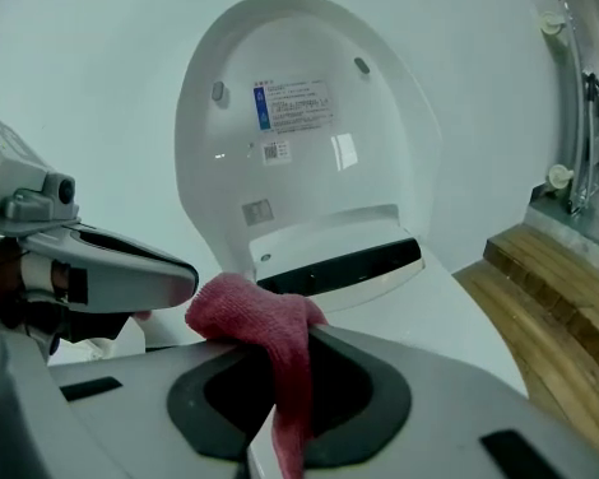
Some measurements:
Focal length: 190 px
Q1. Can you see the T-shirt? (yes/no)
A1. No.

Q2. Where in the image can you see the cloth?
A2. (261, 325)

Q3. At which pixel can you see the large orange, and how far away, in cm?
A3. No large orange visible.

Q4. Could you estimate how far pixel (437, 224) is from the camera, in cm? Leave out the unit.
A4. 59.4

